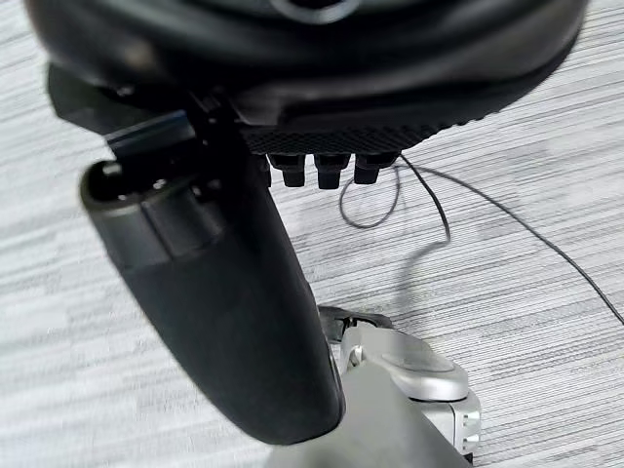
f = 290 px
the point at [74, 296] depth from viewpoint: 0.66 metres
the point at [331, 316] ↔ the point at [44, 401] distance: 0.66 metres
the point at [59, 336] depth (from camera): 0.65 metres
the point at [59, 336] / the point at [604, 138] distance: 1.22 metres
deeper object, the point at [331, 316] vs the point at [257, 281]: The point at [331, 316]
